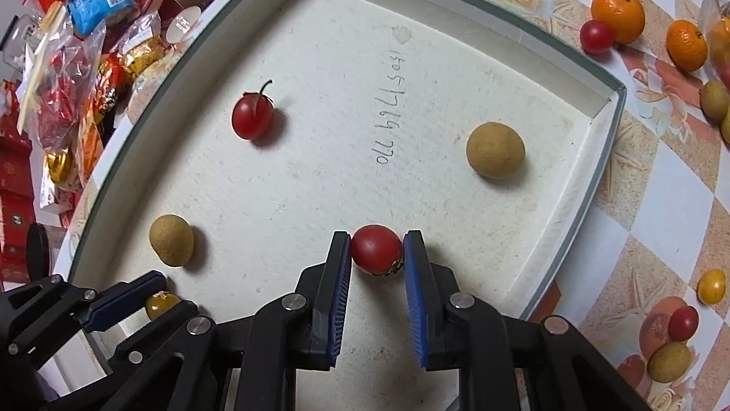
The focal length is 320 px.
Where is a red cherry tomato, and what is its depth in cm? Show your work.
Pixel: (376, 248)
Endpoints: (376, 224), (376, 274)
Apparent size = 274 − 224 = 50 px
True size ≈ 2.0 cm
Distance from the camera = focal length × true size ÷ apparent size = 320 × 2.0 ÷ 50 = 12.8 cm
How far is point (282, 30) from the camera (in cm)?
18.2
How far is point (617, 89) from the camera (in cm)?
11.1
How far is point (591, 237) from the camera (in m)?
0.13
